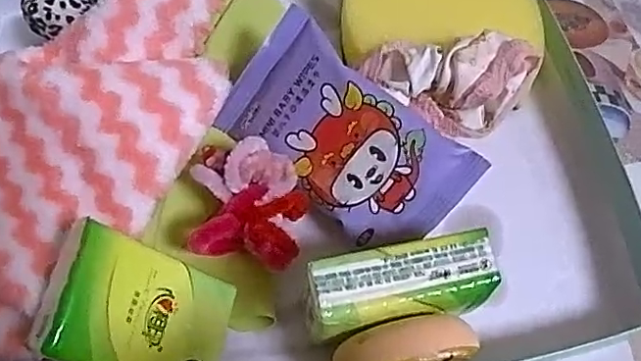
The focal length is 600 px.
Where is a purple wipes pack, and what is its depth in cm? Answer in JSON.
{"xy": [386, 175], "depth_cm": 22.1}
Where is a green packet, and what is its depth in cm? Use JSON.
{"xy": [125, 312], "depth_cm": 18.9}
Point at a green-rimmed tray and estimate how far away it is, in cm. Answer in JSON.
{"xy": [556, 201], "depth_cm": 24.6}
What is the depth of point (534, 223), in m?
0.242
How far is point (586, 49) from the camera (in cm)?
29.0
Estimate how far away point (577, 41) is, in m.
0.293
